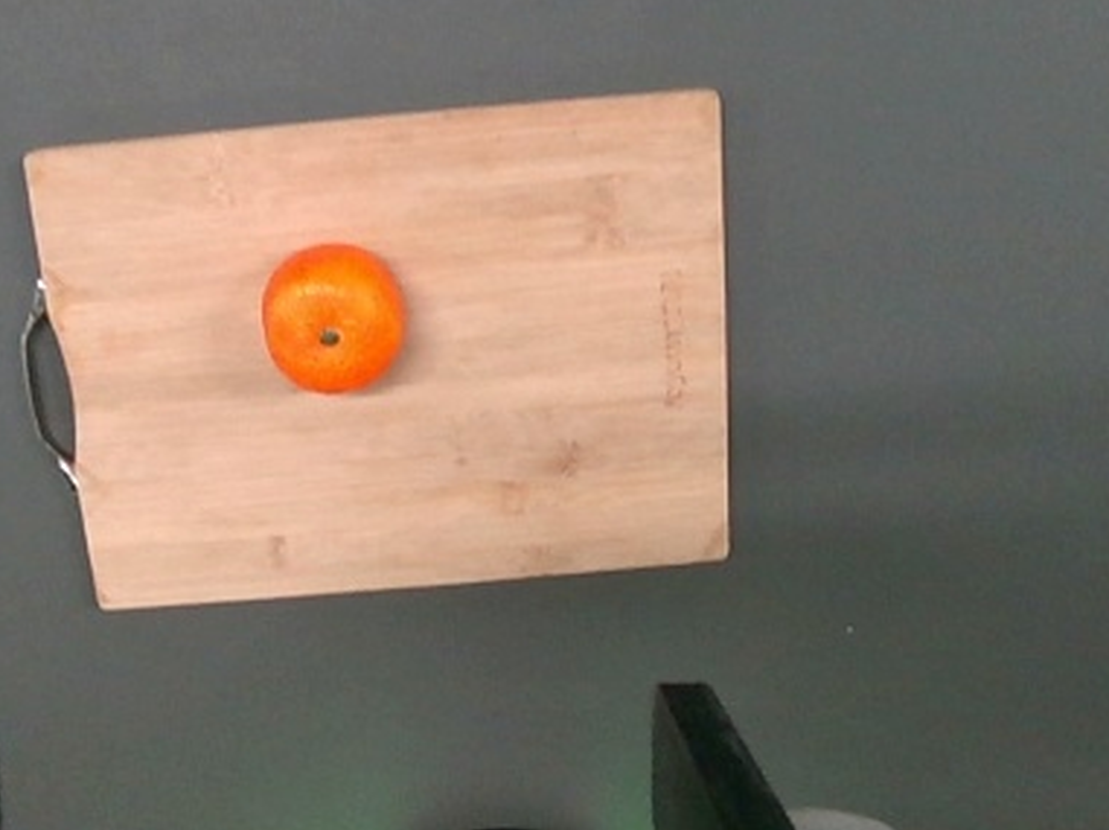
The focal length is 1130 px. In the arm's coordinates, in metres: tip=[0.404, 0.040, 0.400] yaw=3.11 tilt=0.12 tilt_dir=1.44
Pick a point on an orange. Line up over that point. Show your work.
Orange: at (336, 298)
Going straight down, the gripper lands at: (384, 312)
Gap right in the image ≈ -0.021 m
Gap up in the image ≈ 0.007 m
Image right, in the arm's axes = (cos(yaw), sin(yaw)) = (cos(3.11), sin(3.11)) = (-1.000, 0.032)
Image up, in the arm's axes = (-sin(yaw), cos(yaw)) = (-0.032, -1.000)
Move = gap right × image right + gap up × image up = -0.021 × (-1.000, 0.032) + 0.007 × (-0.032, -1.000) = (0.021, -0.008) m
Target = tip + move = (0.404, 0.040) + (0.021, -0.008) = (0.425, 0.032) m
Length of the move = √(0.021² + (-0.008)²) = 0.022 m
Already lined up (within 0.02 m)? 0.022 ≥ 0.02, so no
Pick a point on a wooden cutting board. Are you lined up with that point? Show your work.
Wooden cutting board: at (542, 435)
Going straight down, the gripper lands at: (384, 312)
Gap right in the image ≈ 0.076 m
Gap up in the image ≈ -0.074 m
Image right, in the arm's axes = (cos(yaw), sin(yaw)) = (cos(3.11), sin(3.11)) = (-1.000, 0.032)
Image up, in the arm's axes = (-sin(yaw), cos(yaw)) = (-0.032, -1.000)
Move = gap right × image right + gap up × image up = 0.076 × (-1.000, 0.032) + (-0.074) × (-0.032, -1.000) = (-0.074, 0.076) m
Target = tip + move = (0.404, 0.040) + (-0.074, 0.076) = (0.330, 0.116) m
Length of the move = √((-0.074)² + 0.076²) = 0.106 m
Lined up (within 0.02 m)? 0.106 ≥ 0.02, so no
